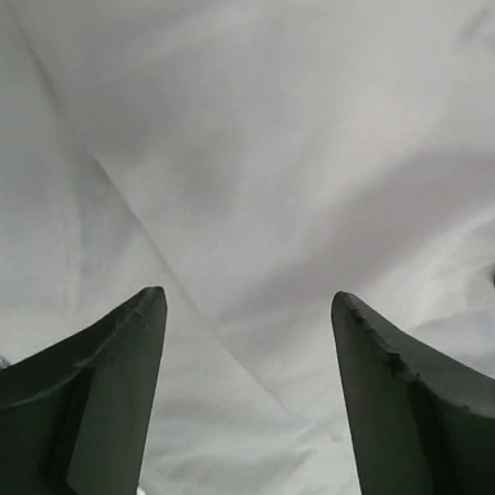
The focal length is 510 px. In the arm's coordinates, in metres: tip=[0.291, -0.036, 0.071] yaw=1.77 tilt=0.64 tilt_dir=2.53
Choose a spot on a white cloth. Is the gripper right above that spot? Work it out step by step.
White cloth: at (257, 119)
Where the gripper would land: (185, 235)
Gap right in the picture ≈ 0.029 m
Gap up in the picture ≈ 0.041 m
Picture right, in the arm's axes = (cos(yaw), sin(yaw)) = (cos(1.77), sin(1.77)) = (-0.198, 0.980)
Picture up, in the arm's axes = (-sin(yaw), cos(yaw)) = (-0.980, -0.198)
Move = gap right · picture right + gap up · picture up = 0.029 · (-0.198, 0.980) + 0.041 · (-0.980, -0.198) = (-0.046, 0.020) m
Goal = tip + move = (0.291, -0.036) + (-0.046, 0.020) = (0.245, -0.016) m
Distance to move = √((-0.046)² + 0.020²) = 0.050 m
Lined up (within 0.02 m)? 0.050 ≥ 0.02, so no
